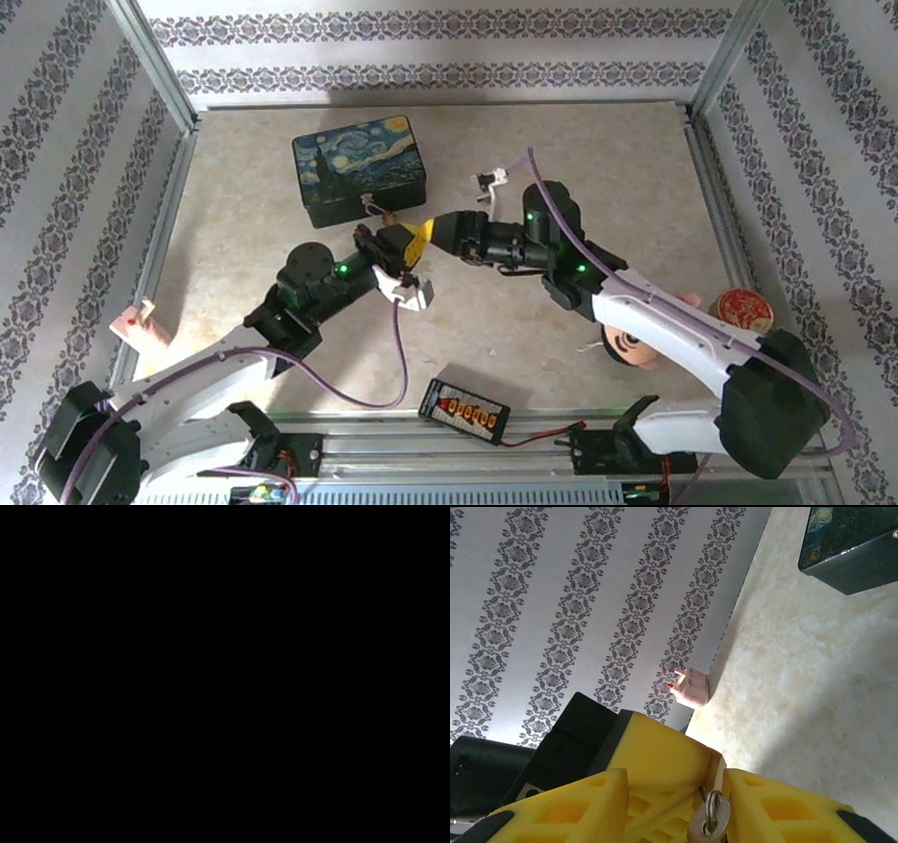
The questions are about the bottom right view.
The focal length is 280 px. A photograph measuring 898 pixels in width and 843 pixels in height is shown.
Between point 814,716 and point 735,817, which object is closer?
point 735,817

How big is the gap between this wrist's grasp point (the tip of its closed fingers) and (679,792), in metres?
0.004

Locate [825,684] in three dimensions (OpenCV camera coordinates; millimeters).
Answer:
(201, 9, 363)

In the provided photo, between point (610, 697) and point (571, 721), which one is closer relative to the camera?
point (571, 721)

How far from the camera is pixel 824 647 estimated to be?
383mm

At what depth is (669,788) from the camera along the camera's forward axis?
0.092 m

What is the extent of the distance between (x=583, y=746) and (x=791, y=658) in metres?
0.374

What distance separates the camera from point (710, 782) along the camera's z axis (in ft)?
0.297

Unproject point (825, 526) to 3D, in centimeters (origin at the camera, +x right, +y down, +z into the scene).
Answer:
(18.0, -18.0, 32.4)

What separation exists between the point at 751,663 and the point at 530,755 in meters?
0.422

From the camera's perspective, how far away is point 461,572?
53.9 centimetres

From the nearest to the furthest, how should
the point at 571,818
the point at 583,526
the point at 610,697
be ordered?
the point at 571,818, the point at 583,526, the point at 610,697

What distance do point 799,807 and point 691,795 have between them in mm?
36

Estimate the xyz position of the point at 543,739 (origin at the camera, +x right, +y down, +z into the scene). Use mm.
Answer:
(-70, 33, 147)

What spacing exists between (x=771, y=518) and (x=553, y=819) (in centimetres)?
71.9

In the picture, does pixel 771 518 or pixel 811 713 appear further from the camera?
pixel 771 518

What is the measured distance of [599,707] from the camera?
0.161 m

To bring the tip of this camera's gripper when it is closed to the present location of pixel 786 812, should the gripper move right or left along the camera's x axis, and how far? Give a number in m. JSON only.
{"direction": "right", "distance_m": 0.029}

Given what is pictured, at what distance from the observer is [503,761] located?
18.7 centimetres

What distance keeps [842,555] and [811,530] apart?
7.3 cm

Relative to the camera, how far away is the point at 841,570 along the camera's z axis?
321mm

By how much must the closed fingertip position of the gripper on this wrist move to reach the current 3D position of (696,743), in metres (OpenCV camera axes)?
(0.007, -0.012, 0.005)

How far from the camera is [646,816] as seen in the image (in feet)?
0.341

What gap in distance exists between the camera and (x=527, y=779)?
0.459ft

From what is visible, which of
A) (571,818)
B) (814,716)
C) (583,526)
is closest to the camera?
(571,818)

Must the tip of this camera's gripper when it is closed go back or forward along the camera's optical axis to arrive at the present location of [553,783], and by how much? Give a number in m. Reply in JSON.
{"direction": "forward", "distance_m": 0.050}

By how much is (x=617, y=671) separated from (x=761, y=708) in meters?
0.363
